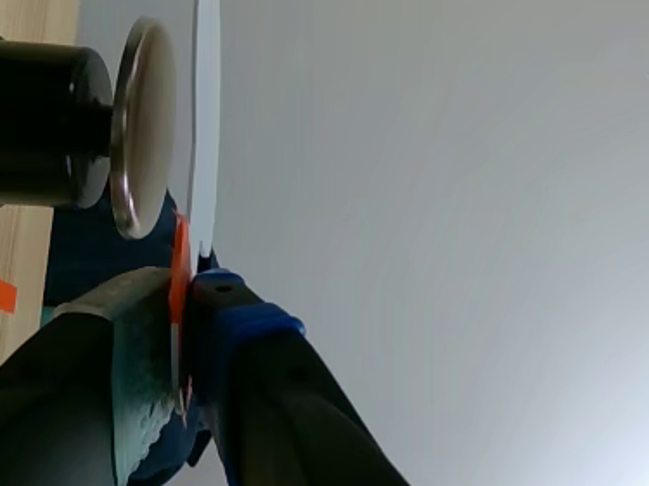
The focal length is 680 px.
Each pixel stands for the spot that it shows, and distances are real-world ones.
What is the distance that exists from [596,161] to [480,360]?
1.289ft

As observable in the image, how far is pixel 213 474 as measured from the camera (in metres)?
1.415

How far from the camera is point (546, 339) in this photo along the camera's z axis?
1218 mm

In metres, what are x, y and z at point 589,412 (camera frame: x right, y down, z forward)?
(0.488, 0.317, 1.298)

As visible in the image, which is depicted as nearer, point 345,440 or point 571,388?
point 345,440

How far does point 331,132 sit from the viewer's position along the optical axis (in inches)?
41.28

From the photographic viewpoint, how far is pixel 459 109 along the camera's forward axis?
1043 mm

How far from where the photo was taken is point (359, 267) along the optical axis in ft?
3.766

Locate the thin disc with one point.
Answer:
[205, 108]

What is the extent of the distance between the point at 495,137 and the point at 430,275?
248 mm

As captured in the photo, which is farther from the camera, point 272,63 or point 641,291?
point 641,291

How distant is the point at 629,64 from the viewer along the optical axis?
102.6cm

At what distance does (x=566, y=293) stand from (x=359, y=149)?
0.433 metres

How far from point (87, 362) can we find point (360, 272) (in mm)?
1071

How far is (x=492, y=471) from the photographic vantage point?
1.385m

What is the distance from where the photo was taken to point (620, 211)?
1116 mm

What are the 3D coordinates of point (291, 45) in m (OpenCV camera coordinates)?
(-0.050, -0.284, 0.994)

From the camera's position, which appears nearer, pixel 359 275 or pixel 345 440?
pixel 345 440
